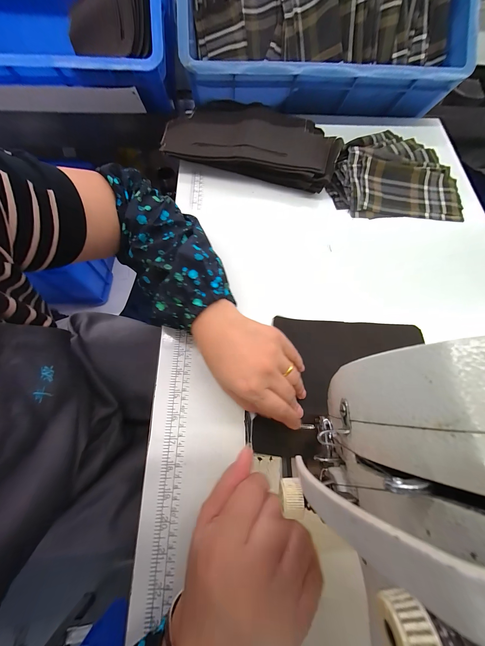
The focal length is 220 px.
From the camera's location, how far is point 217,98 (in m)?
0.445

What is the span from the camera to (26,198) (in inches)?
7.75

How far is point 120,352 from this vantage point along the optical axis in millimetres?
385

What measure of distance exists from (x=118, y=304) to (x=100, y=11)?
2.064ft

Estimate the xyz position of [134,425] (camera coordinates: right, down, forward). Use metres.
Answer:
(-0.206, 0.196, 0.426)

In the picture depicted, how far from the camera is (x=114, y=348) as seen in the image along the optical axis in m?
0.393

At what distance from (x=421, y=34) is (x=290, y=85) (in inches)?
9.80

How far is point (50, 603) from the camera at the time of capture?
0.677 m

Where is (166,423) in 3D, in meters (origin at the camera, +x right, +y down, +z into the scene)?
(-0.090, 0.118, 0.262)

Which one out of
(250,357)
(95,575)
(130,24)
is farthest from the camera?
(95,575)

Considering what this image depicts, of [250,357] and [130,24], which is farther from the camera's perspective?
[130,24]

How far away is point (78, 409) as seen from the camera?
31.2 cm

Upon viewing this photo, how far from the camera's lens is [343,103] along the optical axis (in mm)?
450

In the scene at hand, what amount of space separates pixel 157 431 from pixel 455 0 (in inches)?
34.67

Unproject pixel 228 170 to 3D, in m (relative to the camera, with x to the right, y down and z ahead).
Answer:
(-0.026, -0.273, 0.399)

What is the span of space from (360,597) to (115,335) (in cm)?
47.8

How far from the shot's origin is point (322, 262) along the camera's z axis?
0.475m

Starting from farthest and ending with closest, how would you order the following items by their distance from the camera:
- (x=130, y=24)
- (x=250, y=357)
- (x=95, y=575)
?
(x=95, y=575), (x=130, y=24), (x=250, y=357)

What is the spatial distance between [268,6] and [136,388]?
75.2cm

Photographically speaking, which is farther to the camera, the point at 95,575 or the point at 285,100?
the point at 95,575

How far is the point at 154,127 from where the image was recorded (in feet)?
1.537

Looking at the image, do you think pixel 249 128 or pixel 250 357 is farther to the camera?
pixel 249 128

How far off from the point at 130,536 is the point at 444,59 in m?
1.004
